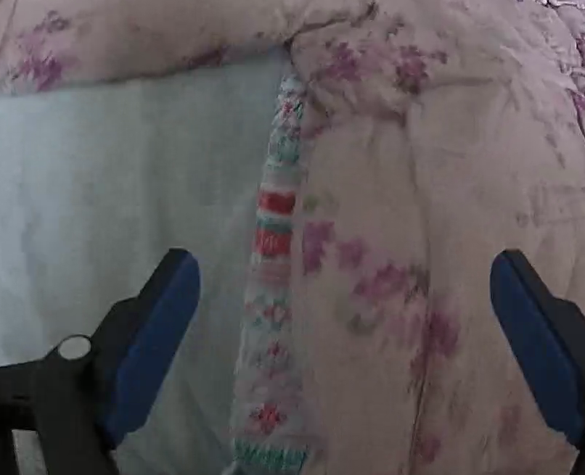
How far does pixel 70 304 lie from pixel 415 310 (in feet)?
0.589

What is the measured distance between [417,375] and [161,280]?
5.81 inches

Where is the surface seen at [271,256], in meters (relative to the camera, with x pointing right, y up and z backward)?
(-0.012, -0.011, -0.248)

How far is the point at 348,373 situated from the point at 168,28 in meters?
0.235

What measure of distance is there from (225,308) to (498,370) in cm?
14.7

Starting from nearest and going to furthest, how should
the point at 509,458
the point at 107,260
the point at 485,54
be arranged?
the point at 509,458 < the point at 107,260 < the point at 485,54

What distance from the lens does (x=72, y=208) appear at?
23.9cm

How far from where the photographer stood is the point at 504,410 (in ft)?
0.632

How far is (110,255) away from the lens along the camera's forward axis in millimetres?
234

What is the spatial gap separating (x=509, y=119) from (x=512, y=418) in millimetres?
189

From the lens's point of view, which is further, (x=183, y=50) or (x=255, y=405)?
(x=183, y=50)

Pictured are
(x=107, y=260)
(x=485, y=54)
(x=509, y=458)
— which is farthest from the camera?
(x=485, y=54)

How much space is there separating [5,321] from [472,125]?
11.83 inches

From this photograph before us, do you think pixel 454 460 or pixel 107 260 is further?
pixel 107 260

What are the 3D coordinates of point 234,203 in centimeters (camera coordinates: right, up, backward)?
(-3.5, 2.0, -26.8)

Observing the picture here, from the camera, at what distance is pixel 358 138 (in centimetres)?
23.9

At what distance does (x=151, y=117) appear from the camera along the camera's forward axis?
27.4cm

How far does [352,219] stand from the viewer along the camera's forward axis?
225mm

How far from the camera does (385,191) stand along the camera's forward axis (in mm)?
230

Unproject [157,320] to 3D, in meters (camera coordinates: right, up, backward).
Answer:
(-0.028, -0.018, -0.089)

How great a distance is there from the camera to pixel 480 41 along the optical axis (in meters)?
0.305

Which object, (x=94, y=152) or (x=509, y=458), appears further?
(x=94, y=152)

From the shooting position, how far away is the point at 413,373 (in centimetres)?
20.2
